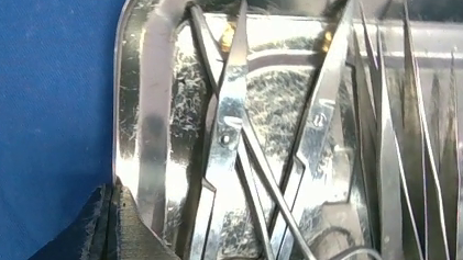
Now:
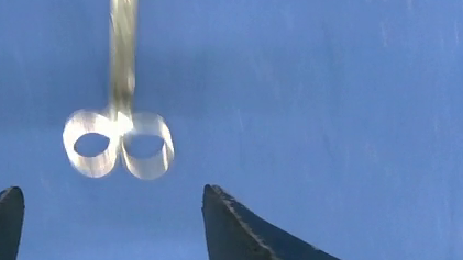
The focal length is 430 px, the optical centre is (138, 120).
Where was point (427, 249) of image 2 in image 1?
out of view
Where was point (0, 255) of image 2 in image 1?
on the gripper
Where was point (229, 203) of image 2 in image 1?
on the gripper
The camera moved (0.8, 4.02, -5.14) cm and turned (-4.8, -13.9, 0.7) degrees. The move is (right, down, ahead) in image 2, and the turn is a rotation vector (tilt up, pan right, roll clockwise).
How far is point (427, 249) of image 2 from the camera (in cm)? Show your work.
Same point in image 1: out of view, so can't triangulate
Depth ≈ 22.9 cm
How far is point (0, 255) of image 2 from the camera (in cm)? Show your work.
Same point in image 1: it moves with the camera, so can't triangulate
Depth ≈ 11.9 cm
